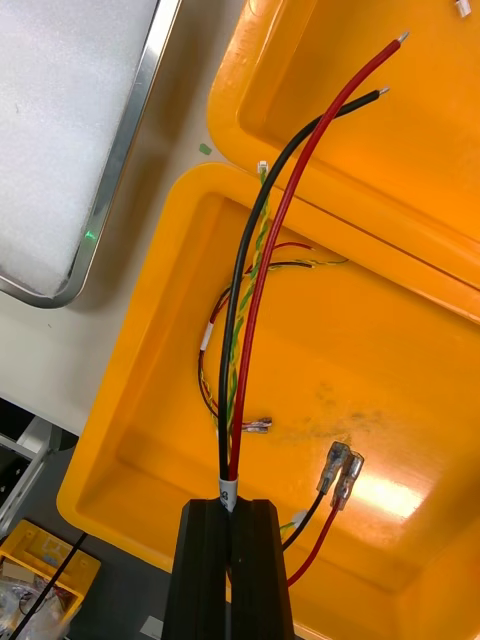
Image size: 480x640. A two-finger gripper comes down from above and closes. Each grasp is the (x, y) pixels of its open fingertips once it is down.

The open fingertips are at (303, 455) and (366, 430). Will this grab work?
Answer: Yes

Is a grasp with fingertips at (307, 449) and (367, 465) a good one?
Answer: Yes

